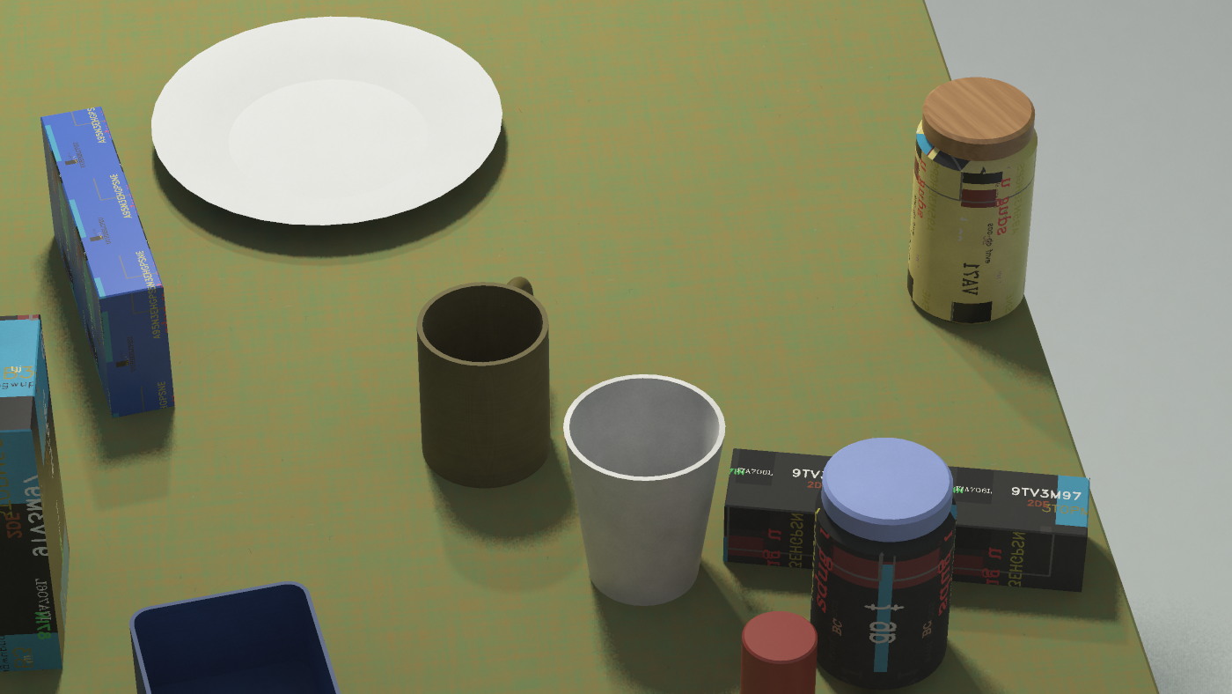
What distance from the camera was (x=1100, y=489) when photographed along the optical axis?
10.450 ft

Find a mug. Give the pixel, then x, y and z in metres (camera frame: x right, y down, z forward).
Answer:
(484, 383), at (-0.069, 0.019, 2.014)

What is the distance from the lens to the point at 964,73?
3.64 m

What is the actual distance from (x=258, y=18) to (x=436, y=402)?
450 mm

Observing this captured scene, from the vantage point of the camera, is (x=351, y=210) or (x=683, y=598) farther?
(x=351, y=210)

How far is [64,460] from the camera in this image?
2.08m

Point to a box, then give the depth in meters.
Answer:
(108, 262), 2.073 meters

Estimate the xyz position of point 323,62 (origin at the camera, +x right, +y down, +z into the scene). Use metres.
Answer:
(-0.179, -0.174, 2.347)

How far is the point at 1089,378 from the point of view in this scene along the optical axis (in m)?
3.29

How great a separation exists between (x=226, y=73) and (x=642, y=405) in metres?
0.47

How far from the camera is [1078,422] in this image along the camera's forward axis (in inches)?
127.96

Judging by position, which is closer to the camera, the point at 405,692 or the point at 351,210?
the point at 405,692

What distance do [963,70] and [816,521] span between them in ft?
5.87

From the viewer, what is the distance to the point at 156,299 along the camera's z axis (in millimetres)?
2062

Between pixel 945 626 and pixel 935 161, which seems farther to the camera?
pixel 935 161

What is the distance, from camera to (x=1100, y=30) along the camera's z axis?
369.2 cm

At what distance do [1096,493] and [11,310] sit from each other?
1.26m

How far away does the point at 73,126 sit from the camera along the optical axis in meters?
2.17

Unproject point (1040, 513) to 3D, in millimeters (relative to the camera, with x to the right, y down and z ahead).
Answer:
(220, 86, 1986)
